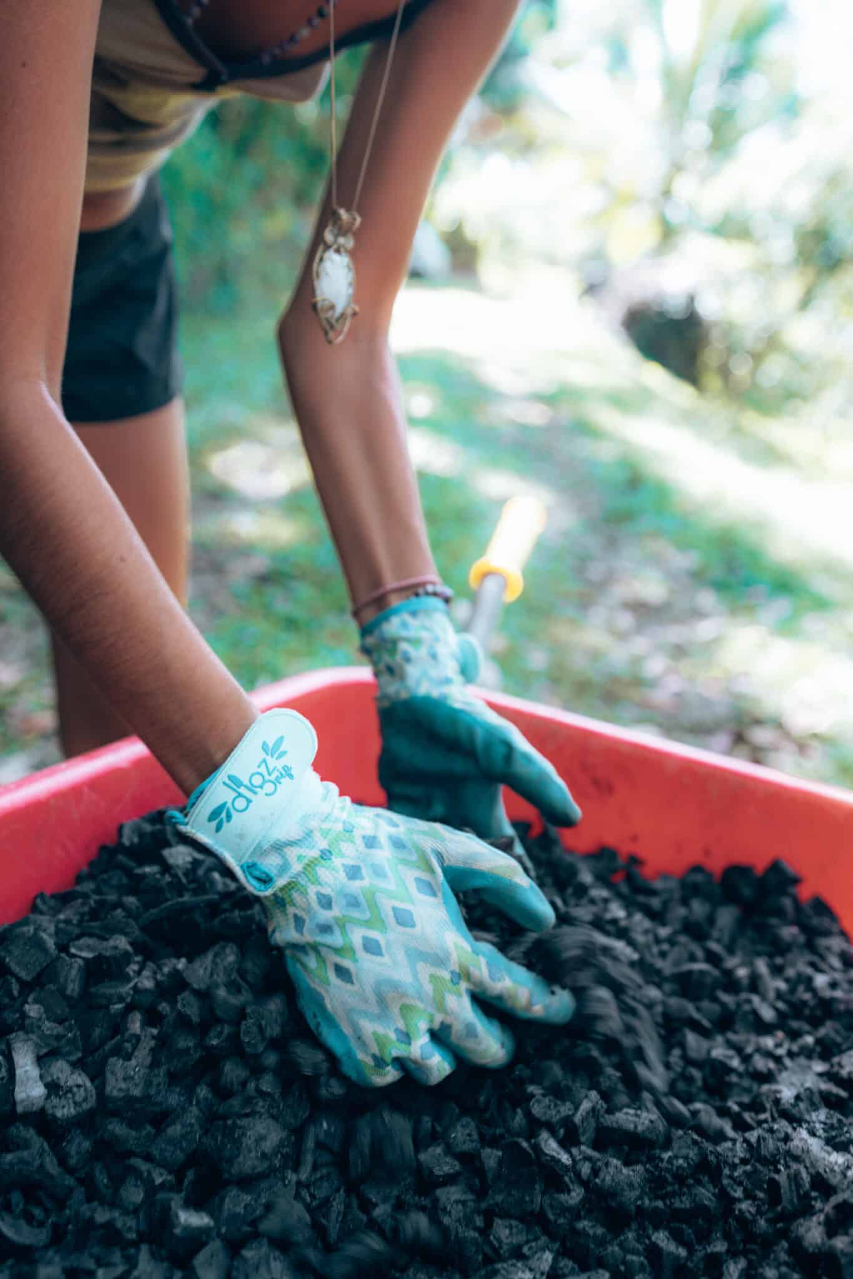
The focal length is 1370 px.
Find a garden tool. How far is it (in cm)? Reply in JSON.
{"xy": [501, 576], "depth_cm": 100.5}
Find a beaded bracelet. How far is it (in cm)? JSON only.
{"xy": [404, 584], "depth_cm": 83.6}
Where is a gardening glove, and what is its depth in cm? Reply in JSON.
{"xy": [372, 913], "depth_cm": 67.2}
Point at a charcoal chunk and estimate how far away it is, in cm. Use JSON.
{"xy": [247, 1146], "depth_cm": 66.2}
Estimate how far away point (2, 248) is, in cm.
60.5
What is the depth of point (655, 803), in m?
0.948
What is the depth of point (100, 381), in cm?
95.0
